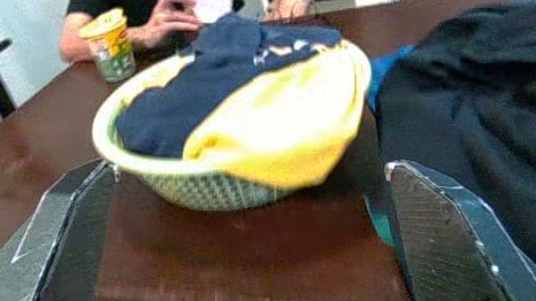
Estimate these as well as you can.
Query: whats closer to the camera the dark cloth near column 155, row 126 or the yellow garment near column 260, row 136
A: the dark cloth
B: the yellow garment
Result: B: the yellow garment
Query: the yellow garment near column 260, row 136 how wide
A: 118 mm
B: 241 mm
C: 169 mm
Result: A: 118 mm
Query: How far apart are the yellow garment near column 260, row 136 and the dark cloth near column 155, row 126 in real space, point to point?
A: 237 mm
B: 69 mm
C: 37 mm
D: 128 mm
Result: D: 128 mm
